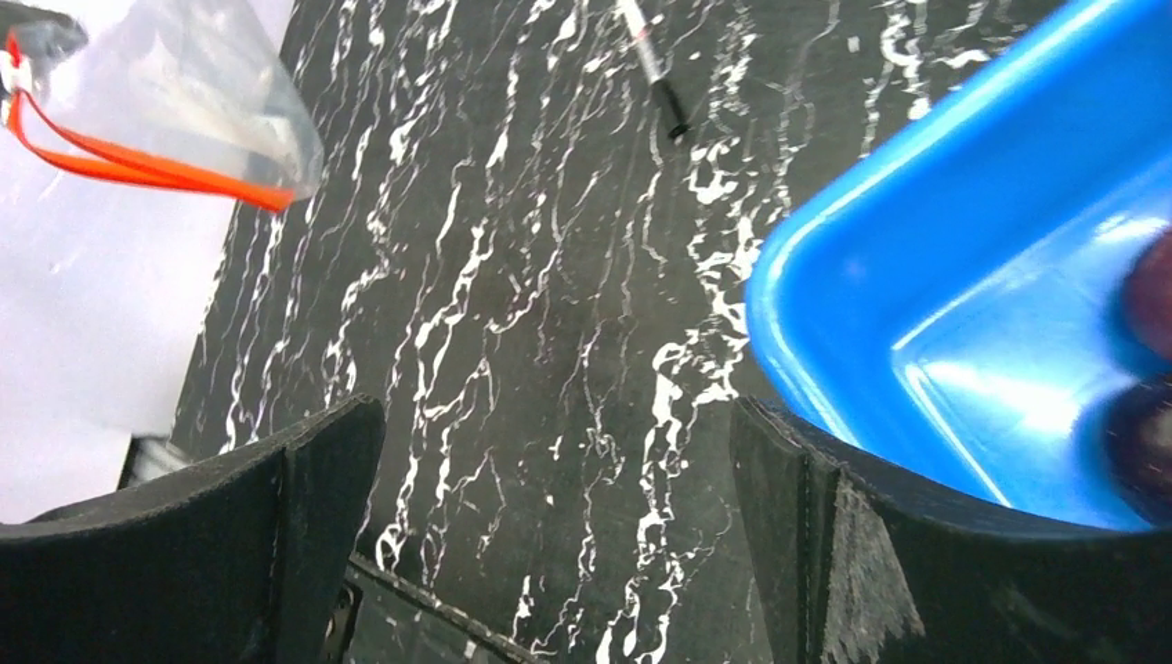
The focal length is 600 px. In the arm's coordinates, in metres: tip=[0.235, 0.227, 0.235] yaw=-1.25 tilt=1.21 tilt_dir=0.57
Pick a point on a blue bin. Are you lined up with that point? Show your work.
Blue bin: at (946, 346)
Going straight down, the gripper lands at: (779, 454)
Offset right in the image: about 0.087 m
Offset up in the image: about 0.048 m
Image right, in the arm's axes = (cos(yaw), sin(yaw)) = (cos(-1.25), sin(-1.25)) = (0.315, -0.949)
Image up, in the arm's axes = (-sin(yaw), cos(yaw)) = (0.949, 0.315)
Move = offset right * image right + offset up * image up = 0.087 * (0.315, -0.949) + 0.048 * (0.949, 0.315) = (0.073, -0.067) m
Target = tip + move = (0.235, 0.227) + (0.073, -0.067) = (0.308, 0.160) m
Length of the move = sqrt(0.073^2 + (-0.067)^2) = 0.099 m
Lined up (within 0.02 m)? 0.099 >= 0.02, so no
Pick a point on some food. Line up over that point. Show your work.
Food: at (1140, 408)
Going straight down, the gripper lands at: (779, 454)
Offset right in the image: about 0.145 m
Offset up in the image: about 0.008 m
Image right, in the arm's axes = (cos(yaw), sin(yaw)) = (cos(-1.25), sin(-1.25)) = (0.315, -0.949)
Image up, in the arm's axes = (-sin(yaw), cos(yaw)) = (0.949, 0.315)
Move = offset right * image right + offset up * image up = 0.145 * (0.315, -0.949) + 0.008 * (0.949, 0.315) = (0.053, -0.135) m
Target = tip + move = (0.235, 0.227) + (0.053, -0.135) = (0.288, 0.092) m
Length of the move = sqrt(0.053^2 + (-0.135)^2) = 0.145 m
Lined up before the move (within 0.02 m)? 0.145 >= 0.02, so no
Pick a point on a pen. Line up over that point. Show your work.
Pen: at (677, 107)
Going straight down, the gripper lands at: (779, 454)
Offset right in the image: about -0.044 m
Offset up in the image: about 0.230 m
Image right, in the arm's axes = (cos(yaw), sin(yaw)) = (cos(-1.25), sin(-1.25)) = (0.315, -0.949)
Image up, in the arm's axes = (-sin(yaw), cos(yaw)) = (0.949, 0.315)
Move = offset right * image right + offset up * image up = -0.044 * (0.315, -0.949) + 0.230 * (0.949, 0.315) = (0.204, 0.114) m
Target = tip + move = (0.235, 0.227) + (0.204, 0.114) = (0.439, 0.341) m
Length of the move = sqrt(0.204^2 + 0.114^2) = 0.234 m
Lined up before the move (within 0.02 m)? 0.234 >= 0.02, so no
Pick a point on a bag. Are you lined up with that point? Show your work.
Bag: at (156, 90)
Going straight down, the gripper lands at: (779, 454)
Offset right in the image: about -0.255 m
Offset up in the image: about 0.190 m
Image right, in the arm's axes = (cos(yaw), sin(yaw)) = (cos(-1.25), sin(-1.25)) = (0.315, -0.949)
Image up, in the arm's axes = (-sin(yaw), cos(yaw)) = (0.949, 0.315)
Move = offset right * image right + offset up * image up = -0.255 * (0.315, -0.949) + 0.190 * (0.949, 0.315) = (0.100, 0.302) m
Target = tip + move = (0.235, 0.227) + (0.100, 0.302) = (0.335, 0.529) m
Length of the move = sqrt(0.100^2 + 0.302^2) = 0.318 m
Lined up (within 0.02 m)? 0.318 >= 0.02, so no
